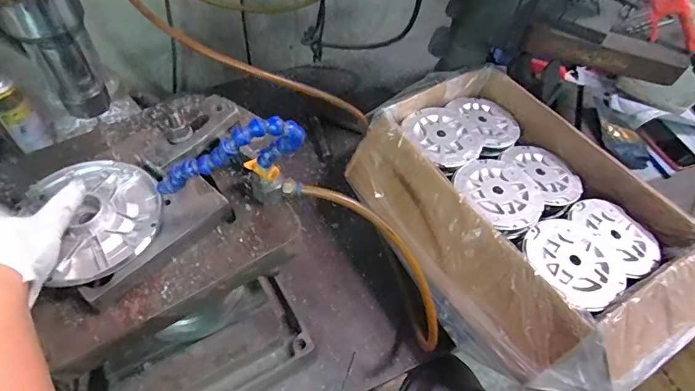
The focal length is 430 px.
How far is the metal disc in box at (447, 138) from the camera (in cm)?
74.3
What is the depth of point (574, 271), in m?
0.595
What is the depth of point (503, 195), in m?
0.677
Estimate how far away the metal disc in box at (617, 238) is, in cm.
64.9
